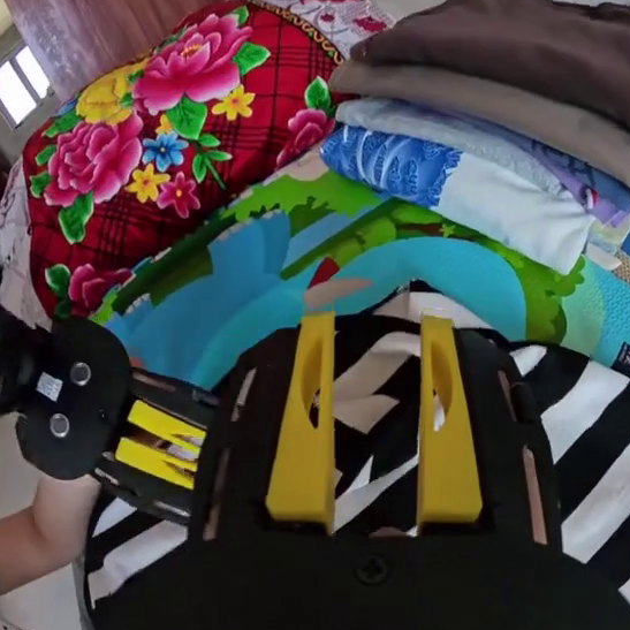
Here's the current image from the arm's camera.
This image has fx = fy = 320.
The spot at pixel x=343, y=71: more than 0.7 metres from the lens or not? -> no
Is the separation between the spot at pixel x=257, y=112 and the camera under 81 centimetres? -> yes
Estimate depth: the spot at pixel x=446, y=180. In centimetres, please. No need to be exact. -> 32
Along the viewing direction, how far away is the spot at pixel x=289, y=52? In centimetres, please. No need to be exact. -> 49
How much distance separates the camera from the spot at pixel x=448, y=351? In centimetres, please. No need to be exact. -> 9
